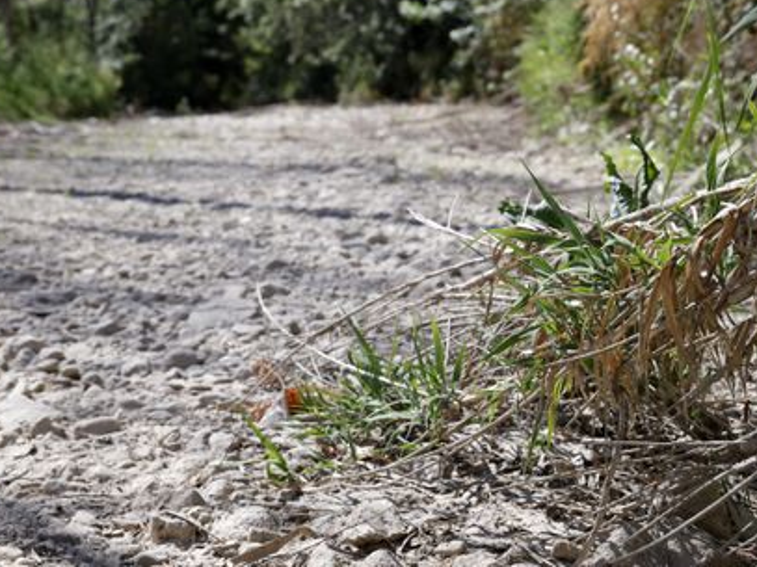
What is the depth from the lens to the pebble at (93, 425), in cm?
283.4
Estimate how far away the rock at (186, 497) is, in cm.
225.6
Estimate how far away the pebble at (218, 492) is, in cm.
230.1
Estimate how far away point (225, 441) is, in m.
2.612
